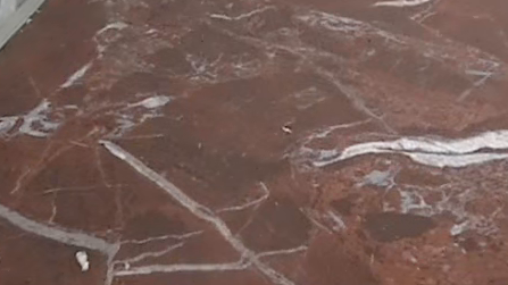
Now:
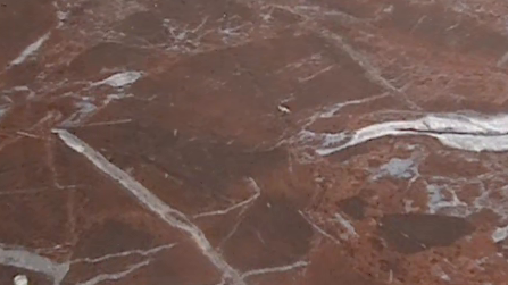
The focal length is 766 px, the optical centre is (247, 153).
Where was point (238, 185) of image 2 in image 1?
[251, 188]
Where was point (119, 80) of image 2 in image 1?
[152, 102]
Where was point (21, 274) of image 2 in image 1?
[81, 250]
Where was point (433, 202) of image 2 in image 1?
[405, 204]
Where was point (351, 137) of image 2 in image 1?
[341, 153]
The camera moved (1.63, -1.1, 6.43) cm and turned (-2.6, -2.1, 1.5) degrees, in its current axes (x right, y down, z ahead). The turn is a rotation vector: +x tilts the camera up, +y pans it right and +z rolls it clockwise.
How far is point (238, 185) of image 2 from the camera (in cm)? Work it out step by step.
In image 1: (251, 188)
Lens distortion: small
Without the rotation = (251, 188) rotated by (2.6, 2.1, -1.5) degrees = (280, 153)
Shift in x = 280 - 238 = 42 px
Pixels from centre = 280 - 247 = 33 px
Depth = (focal length * move right - pixels from centre * move ahead) / shift = (766 * 1.63 - 33 * 6.43) / 42 = (1248.58 - 212.19) / 42 = 1036.39 / 42 = 24.7 cm
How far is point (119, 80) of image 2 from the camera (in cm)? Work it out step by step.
In image 1: (152, 102)
Lens distortion: small
Without the rotation = (152, 102) rotated by (2.6, 2.1, -1.5) degrees = (178, 69)
Shift in x = 178 - 119 = 59 px
Pixels from centre = 178 - 247 = -69 px
Depth = (focal length * move right - pixels from centre * move ahead) / shift = (766 * 1.63 - (-69) * 6.43) / 59 = (1248.58 - (-443.67)) / 59 = 1692.25 / 59 = 28.7 cm
